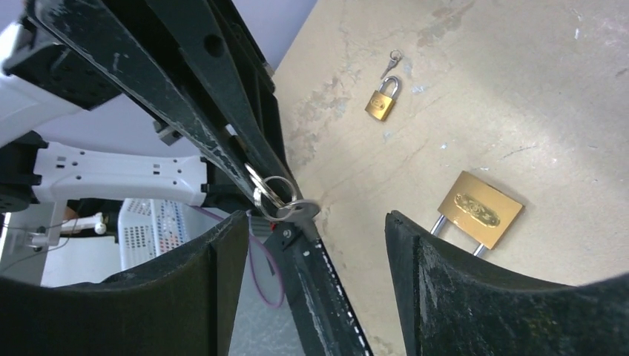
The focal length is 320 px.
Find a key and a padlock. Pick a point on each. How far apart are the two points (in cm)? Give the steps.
Key: at (396, 55), depth ≈ 43.6 cm
Padlock: at (380, 103), depth ≈ 43.0 cm
Difference across the image ≈ 7.1 cm
Depth difference = 43.6 - 43.0 = 0.6 cm
Straight-line distance = √(difference across the image² + depth difference²) = √(7.1² + 0.6²) = 7.1 cm
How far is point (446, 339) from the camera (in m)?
0.078
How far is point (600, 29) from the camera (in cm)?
27.2
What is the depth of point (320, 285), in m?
0.475
